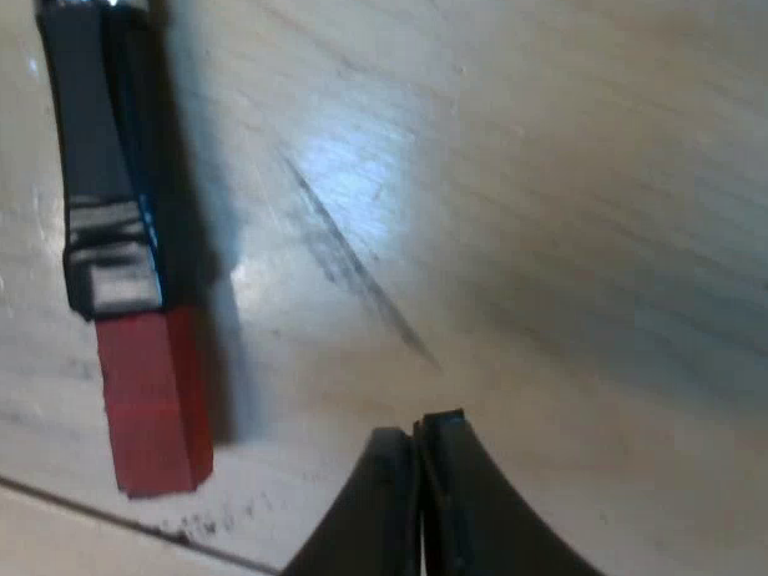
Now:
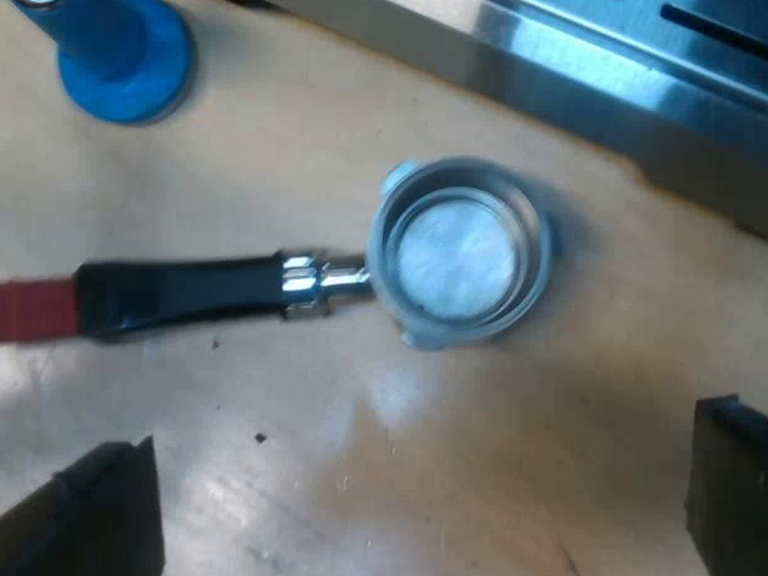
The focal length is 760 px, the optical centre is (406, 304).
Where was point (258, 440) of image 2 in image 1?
out of view
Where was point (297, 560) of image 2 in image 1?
out of view
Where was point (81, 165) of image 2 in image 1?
out of view
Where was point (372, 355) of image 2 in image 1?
out of view
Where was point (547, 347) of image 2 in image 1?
out of view
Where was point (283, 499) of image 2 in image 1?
out of view
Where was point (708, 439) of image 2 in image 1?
on the gripper
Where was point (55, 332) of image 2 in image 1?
out of view
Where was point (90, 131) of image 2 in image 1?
out of view
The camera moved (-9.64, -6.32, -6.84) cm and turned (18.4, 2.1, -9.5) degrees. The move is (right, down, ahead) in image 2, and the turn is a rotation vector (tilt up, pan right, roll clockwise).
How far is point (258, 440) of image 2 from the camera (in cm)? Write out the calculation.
In image 1: out of view, so can't triangulate
Depth by eye: about 28.1 cm
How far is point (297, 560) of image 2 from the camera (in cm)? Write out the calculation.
In image 1: out of view, so can't triangulate
Depth by eye: about 27.6 cm
